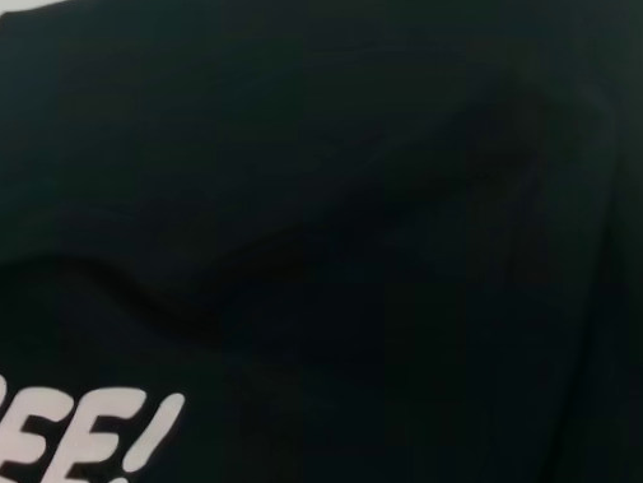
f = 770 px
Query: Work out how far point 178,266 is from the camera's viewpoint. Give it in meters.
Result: 0.365 meters
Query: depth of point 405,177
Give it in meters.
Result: 0.338 meters
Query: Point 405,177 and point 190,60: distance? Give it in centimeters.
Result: 20.7 centimeters
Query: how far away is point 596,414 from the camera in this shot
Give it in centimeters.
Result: 24.1 centimeters
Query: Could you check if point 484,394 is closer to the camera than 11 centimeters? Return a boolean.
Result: false
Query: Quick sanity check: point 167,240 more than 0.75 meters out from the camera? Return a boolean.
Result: false
